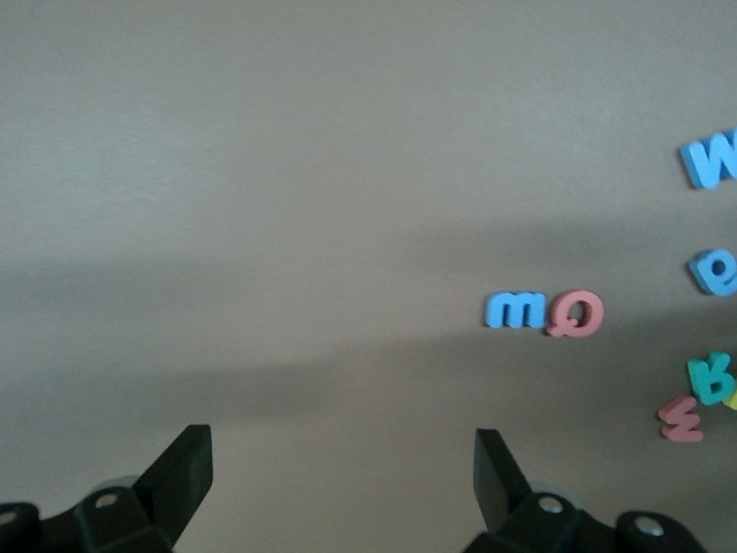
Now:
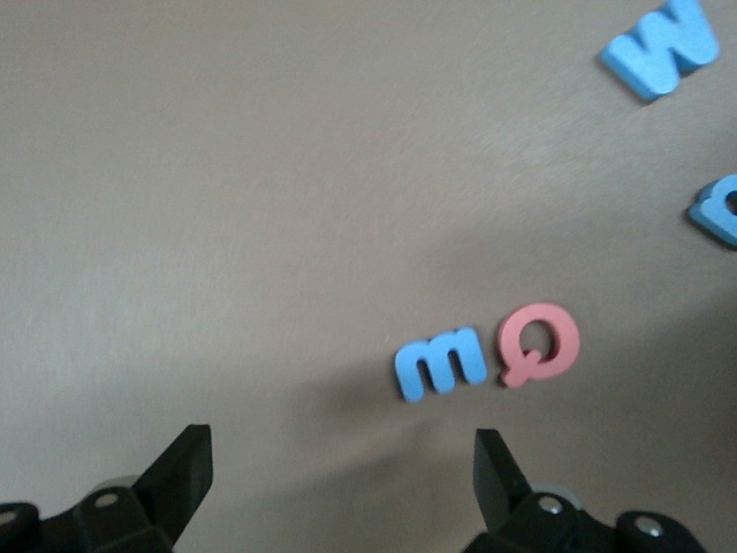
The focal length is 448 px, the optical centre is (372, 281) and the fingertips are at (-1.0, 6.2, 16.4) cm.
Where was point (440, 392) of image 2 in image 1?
[510, 327]
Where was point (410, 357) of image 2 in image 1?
[500, 301]
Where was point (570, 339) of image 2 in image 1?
[597, 317]
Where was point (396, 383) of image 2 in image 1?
[485, 314]
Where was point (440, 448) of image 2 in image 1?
[499, 362]
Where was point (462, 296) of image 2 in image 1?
[542, 273]
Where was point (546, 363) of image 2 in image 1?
[578, 328]
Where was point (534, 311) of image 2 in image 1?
[582, 295]
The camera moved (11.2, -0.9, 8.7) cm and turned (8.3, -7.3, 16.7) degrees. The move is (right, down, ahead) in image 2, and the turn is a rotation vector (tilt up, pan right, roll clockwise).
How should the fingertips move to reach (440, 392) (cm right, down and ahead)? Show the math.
Same point in image 1: (510, 327)
Lens distortion: small
Corrected for the turn = (510, 327) rotated by (-8.3, 7.3, -16.7) degrees = (596, 343)
Disparity in x = 596 - 440 = 156 px
Pixels from centre = 596 - 372 = 224 px
Depth = (focal length * move right - pixels from centre * move ahead) / disparity = (448 * 11.2 - 224 * 8.7) / 156 = (5017.6 - 1948.8) / 156 = 3068.8 / 156 = 19.7 cm
Right of the camera = (x - centre x) * depth / focal length = (440 - 372) * 19.7 / 448 = 3.0 cm
Down from the camera = (y - centre y) * depth / focal length = (392 - 281) * 19.7 / 448 = 4.9 cm
From the fingertips = (right, down, depth) - fingertips = (3.0, 4.9, 19.7) - (-1.0, 6.2, 16.4) = (4.0, -1.3, 3.3) cm
Would the fingertips close on that exact spot? no
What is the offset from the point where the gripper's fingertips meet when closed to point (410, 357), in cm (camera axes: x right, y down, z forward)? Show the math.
Same point in image 1: (500, 301)
Lens distortion: small
Corrected for the turn = (500, 301) rotated by (-8.3, 7.3, -16.7) degrees = (576, 320)
Disparity in x = 576 - 410 = 166 px
Pixels from centre = 576 - 372 = 204 px
Depth = (focal length * move right - pixels from centre * move ahead) / disparity = (448 * 11.2 - 204 * 8.7) / 166 = (5017.6 - 1774.8) / 166 = 3242.8 / 166 = 19.5 cm
Right of the camera = (x - centre x) * depth / focal length = (410 - 372) * 19.5 / 448 = 1.7 cm
Down from the camera = (y - centre y) * depth / focal length = (357 - 281) * 19.5 / 448 = 3.3 cm
From the fingertips = (right, down, depth) - fingertips = (1.7, 3.3, 19.5) - (-1.0, 6.2, 16.4) = (2.7, -2.9, 3.1) cm
Would the fingertips close on that exact spot? no
